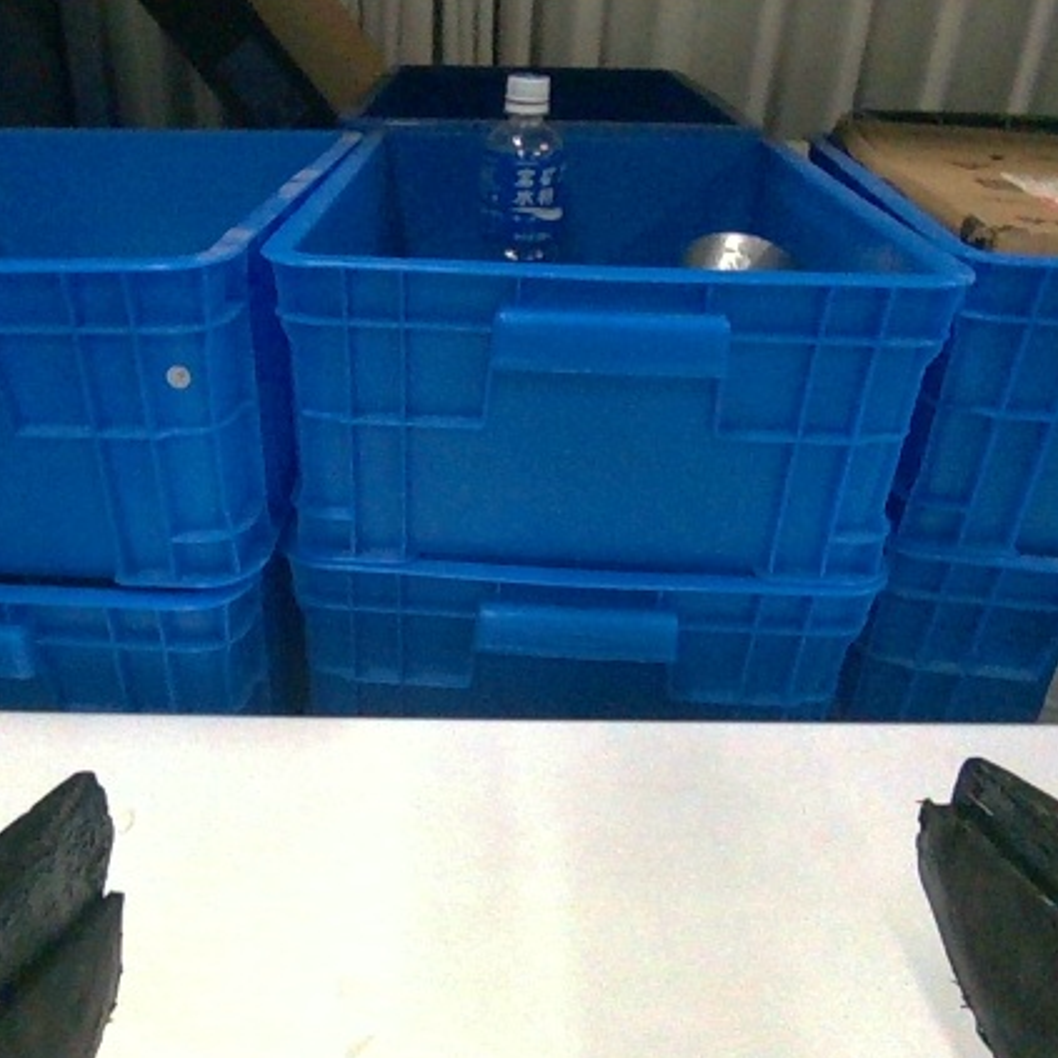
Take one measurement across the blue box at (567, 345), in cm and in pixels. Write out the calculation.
Physical span ≈ 29.1 cm
Endpoints: (287, 334), (930, 360)
Span in the image = √((930 - 287)² + (360 - 334)²) = 644 px
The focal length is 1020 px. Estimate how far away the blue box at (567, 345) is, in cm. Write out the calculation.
Distance = focal length · physical span / span in the image = 1020 · 29.1 / 644 = 46.1 cm
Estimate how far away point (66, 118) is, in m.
1.045
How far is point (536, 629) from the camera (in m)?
0.515
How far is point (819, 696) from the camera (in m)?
0.551
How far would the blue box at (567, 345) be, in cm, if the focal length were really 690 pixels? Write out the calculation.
Distance = focal length · physical span / span in the image = 690 · 29.1 / 644 = 31.2 cm
